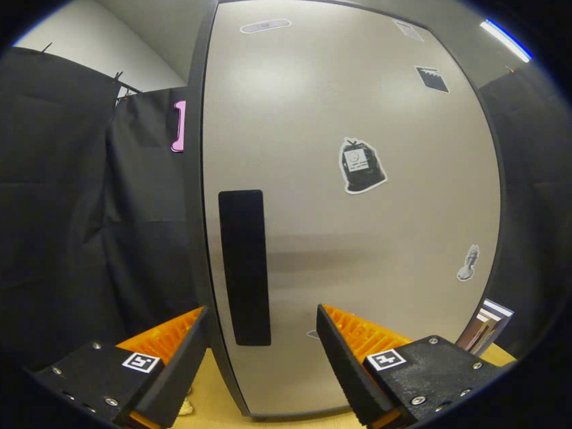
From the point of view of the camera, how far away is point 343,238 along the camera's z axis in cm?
17.0

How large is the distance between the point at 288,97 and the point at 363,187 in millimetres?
107

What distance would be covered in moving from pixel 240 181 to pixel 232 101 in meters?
0.081

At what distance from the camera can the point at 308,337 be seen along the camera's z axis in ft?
0.573

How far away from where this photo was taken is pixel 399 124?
0.167 m

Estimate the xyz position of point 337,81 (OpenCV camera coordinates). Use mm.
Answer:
(51, -139, 161)

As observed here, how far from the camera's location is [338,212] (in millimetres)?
169

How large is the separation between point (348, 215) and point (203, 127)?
144 mm

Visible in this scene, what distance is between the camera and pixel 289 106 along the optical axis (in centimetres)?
16.1

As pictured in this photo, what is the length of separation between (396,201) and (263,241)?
4.65 inches

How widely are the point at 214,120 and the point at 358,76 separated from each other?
147 mm

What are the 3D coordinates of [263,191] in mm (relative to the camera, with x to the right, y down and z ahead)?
(-17, -20, 164)

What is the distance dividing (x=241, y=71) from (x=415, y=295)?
30.1 centimetres

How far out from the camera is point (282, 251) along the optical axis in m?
0.167

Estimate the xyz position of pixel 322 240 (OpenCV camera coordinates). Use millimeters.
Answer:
(29, 24, 169)

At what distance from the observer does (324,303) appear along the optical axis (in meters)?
0.173

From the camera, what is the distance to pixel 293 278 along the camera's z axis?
16.9 centimetres

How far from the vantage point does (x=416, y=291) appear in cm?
17.9
